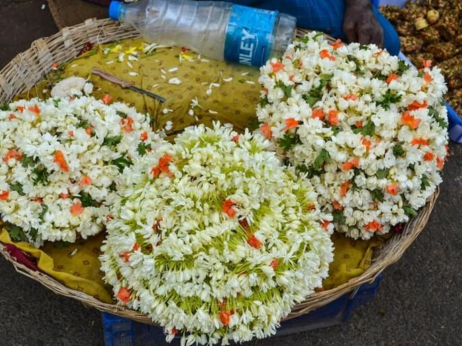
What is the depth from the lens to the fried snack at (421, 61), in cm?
397.7
